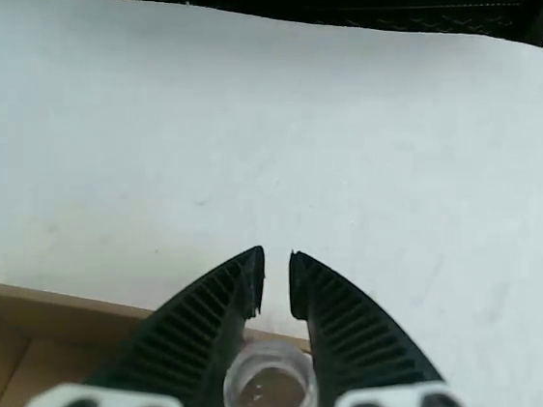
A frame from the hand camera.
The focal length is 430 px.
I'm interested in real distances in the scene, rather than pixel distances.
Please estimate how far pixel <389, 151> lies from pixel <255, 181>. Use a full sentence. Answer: distance from pixel <389, 151> to pixel <255, 181> is roughly 3.6in
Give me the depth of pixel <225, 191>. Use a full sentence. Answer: From the lens, pixel <225, 191> is about 10.6in away.
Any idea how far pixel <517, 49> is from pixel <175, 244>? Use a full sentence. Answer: As the crow flies, pixel <517, 49> to pixel <175, 244> is 12.3in.
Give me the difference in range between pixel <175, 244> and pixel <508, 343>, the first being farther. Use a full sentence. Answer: The difference in camera distance, pixel <175, 244> minus pixel <508, 343>, is 1.6in.
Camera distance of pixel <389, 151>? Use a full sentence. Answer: Relative to the camera, pixel <389, 151> sits at a depth of 11.2in.
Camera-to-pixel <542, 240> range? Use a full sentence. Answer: The estimated depth of pixel <542, 240> from the camera is 9.4in.
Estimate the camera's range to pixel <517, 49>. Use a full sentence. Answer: The distance between the lens and pixel <517, 49> is 13.8in.
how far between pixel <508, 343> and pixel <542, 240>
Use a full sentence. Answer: A straight line from pixel <508, 343> to pixel <542, 240> would be 2.7in long.
